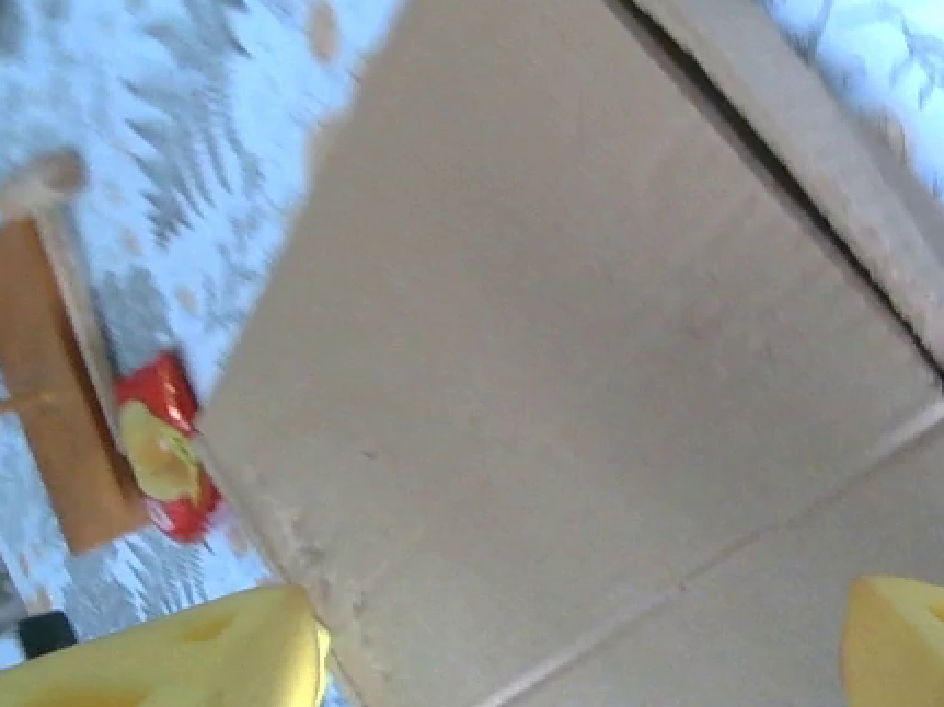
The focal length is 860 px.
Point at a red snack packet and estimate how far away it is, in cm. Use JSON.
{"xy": [156, 401], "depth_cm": 45.7}
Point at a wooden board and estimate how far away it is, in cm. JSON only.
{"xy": [88, 478], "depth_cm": 53.4}
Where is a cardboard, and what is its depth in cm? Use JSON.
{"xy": [614, 342], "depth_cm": 20.4}
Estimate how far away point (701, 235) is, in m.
0.18
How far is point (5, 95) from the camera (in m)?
0.53
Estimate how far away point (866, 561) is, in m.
0.18
